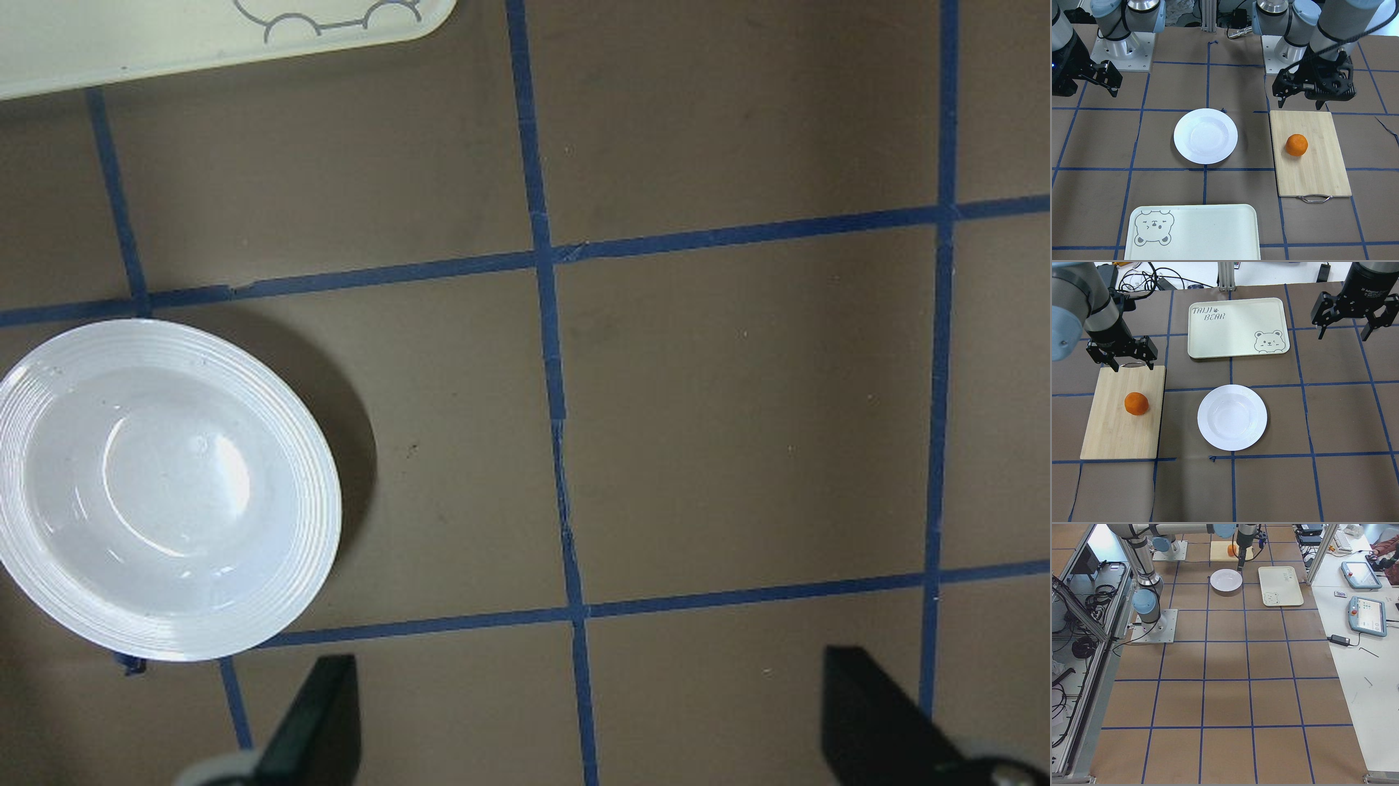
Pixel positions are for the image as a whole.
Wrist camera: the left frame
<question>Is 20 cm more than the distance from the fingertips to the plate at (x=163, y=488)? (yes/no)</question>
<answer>No</answer>
